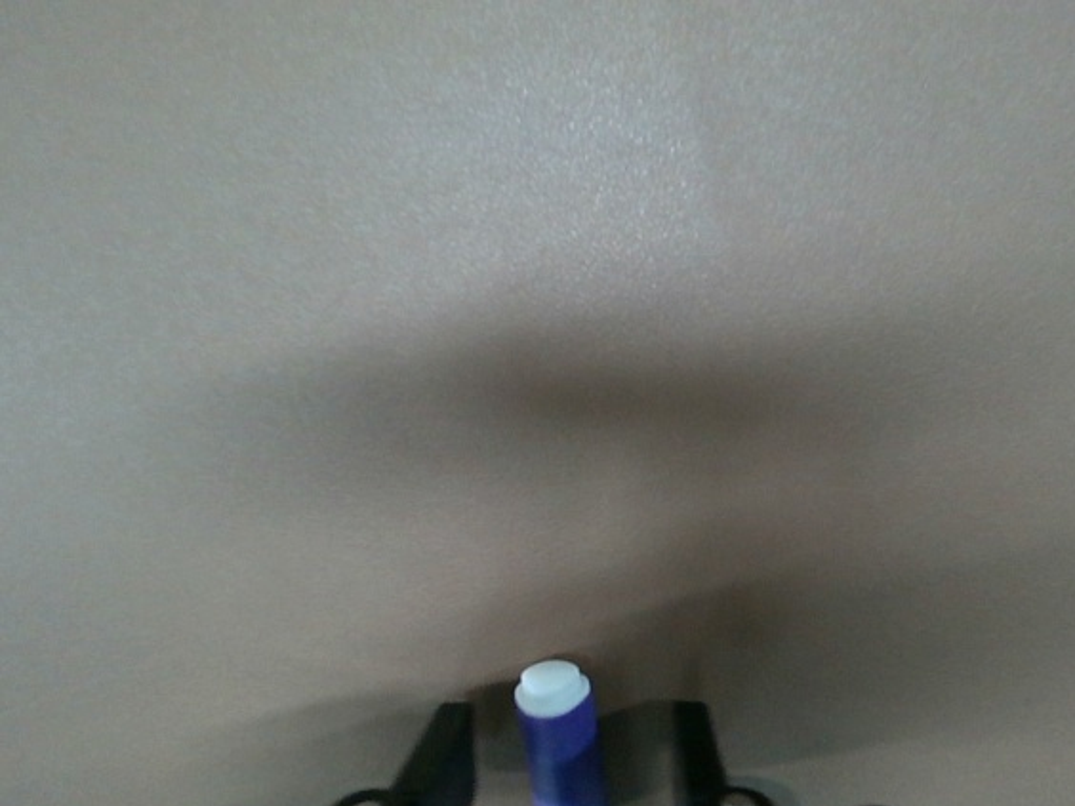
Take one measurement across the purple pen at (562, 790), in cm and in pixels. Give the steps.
True size ≈ 1.4 cm
Edge pixels: (535, 795), (602, 784)
Apparent size = sqrt((602 - 535)^2 + (795 - 784)^2) = 68 px
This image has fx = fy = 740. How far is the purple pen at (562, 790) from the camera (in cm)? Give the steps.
Depth = focal length * true size / apparent size = 740 * 1.4 / 68 = 15.2 cm
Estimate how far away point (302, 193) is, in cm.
13.1
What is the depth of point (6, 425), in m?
0.14
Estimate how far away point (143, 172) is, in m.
0.13
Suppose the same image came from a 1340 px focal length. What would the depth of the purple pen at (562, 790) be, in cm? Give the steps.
Depth = focal length * true size / apparent size = 1340 * 1.4 / 68 = 27.6 cm
